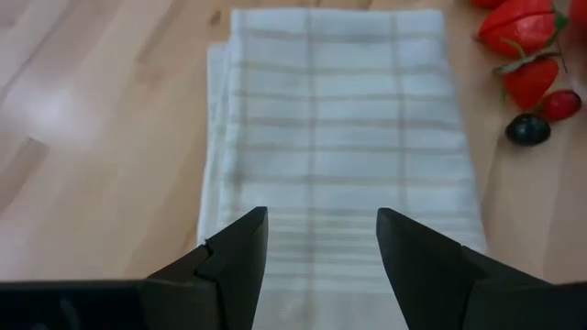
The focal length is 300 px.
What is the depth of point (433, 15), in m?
0.218
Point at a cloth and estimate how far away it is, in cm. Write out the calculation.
Pixel: (337, 145)
Endpoints: (206, 169), (471, 169)
Span in the image = 471 - 206 = 265 px
Actual span ≈ 18.0 cm
Distance = focal length * actual span / span in the image = 300 * 18.0 / 265 = 20.4 cm
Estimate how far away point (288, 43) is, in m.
0.216
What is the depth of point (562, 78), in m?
0.236
